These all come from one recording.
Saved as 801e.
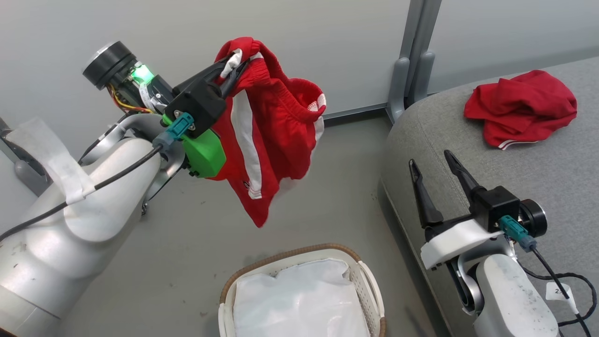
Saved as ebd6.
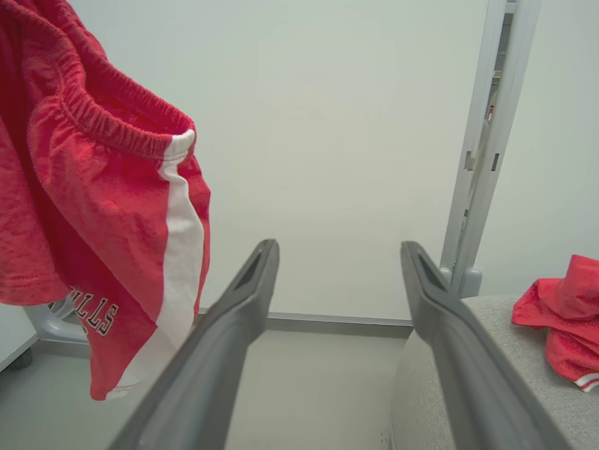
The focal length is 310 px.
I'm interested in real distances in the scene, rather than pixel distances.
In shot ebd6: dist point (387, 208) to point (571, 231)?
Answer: 37.6 cm.
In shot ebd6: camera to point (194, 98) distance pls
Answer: 58.0 cm.
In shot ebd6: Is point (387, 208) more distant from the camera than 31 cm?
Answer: Yes.
